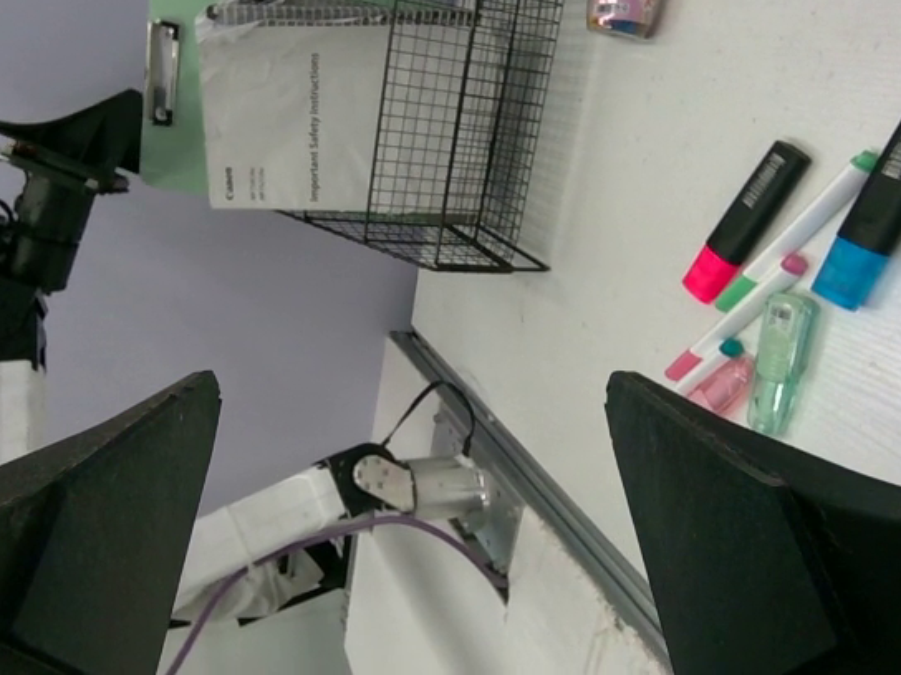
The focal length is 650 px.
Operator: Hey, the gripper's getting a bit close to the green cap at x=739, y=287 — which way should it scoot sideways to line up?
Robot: right
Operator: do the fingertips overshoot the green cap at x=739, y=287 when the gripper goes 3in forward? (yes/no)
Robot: No
